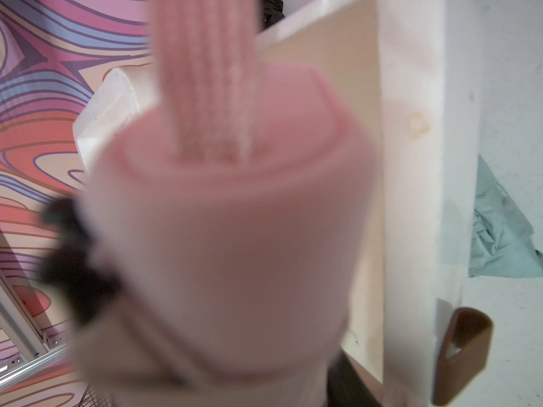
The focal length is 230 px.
<question>how far away is pixel x=104, y=65 from the camera in this shot
Answer in centimetres. Just the number.</question>
<answer>37.4</answer>
<question>At what distance from the camera does pixel x=513, y=165 appear? Answer in centimetres. Just the number.</question>
<answer>19.6</answer>
<question>Measure pixel x=530, y=150 to pixel x=513, y=165, straight line. Answer in centimetres. Just the number.</question>
<answer>1.4</answer>
<question>Depth-wise, pixel x=530, y=150 or pixel x=132, y=97: which comes first?</question>
<answer>pixel x=132, y=97</answer>
<question>For this image, is the camera closer to pixel x=494, y=151 or not, when compared with pixel x=419, y=254? Yes or no?</question>
<answer>no</answer>
